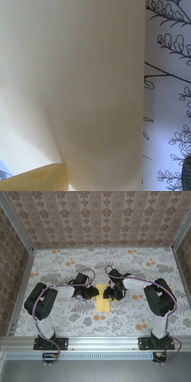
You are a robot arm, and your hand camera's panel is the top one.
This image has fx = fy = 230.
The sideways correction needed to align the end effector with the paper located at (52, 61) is 3 cm left.
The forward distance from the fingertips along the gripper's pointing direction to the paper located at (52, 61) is 1 cm.
